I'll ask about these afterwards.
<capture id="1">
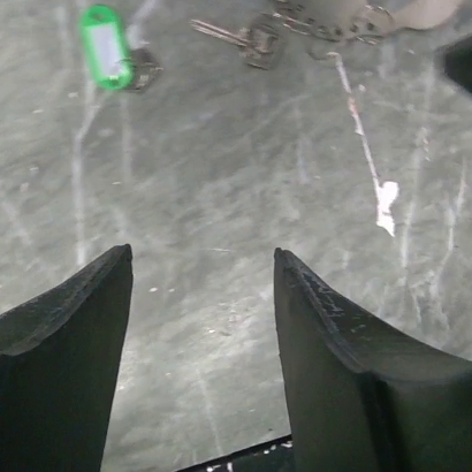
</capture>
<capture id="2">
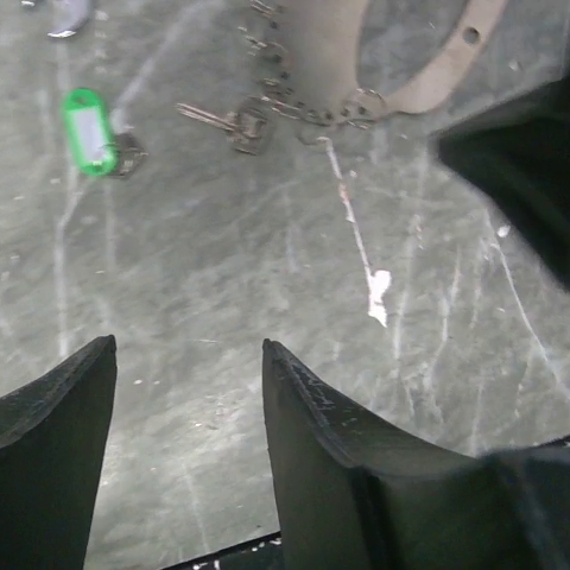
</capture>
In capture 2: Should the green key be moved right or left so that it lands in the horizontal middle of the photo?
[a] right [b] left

[a]

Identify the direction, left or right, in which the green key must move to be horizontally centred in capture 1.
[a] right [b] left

[a]

